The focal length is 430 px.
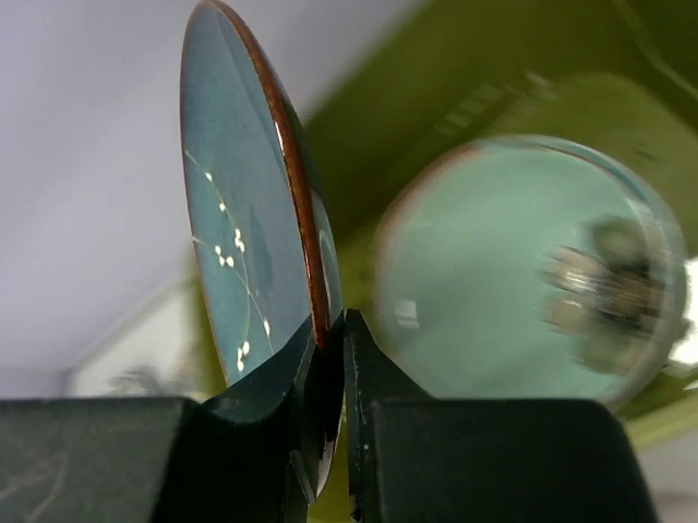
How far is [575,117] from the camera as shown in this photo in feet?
1.121

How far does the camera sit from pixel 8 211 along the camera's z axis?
1.650 feet

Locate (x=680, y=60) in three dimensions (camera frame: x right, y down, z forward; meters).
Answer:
(0.201, -0.125, 0.260)

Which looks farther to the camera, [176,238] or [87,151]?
[176,238]

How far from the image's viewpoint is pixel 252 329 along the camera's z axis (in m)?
0.239

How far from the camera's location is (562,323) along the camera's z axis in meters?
0.277

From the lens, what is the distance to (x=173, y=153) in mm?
493

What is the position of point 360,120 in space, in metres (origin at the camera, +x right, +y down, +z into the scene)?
(0.007, -0.113, 0.336)

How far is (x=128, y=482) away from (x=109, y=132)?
50.7 cm

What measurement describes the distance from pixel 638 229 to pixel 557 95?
0.151 meters

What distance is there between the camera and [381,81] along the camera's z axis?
1.031ft

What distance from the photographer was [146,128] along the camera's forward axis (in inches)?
17.97

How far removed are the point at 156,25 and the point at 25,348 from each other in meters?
0.686

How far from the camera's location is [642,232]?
0.839 ft

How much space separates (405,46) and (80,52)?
289mm

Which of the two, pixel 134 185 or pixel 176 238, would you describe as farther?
pixel 176 238

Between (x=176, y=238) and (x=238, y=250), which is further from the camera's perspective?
(x=176, y=238)

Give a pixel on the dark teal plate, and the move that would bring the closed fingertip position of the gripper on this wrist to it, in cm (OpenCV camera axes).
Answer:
[235, 252], offset (-5.9, -2.6, 8.8)
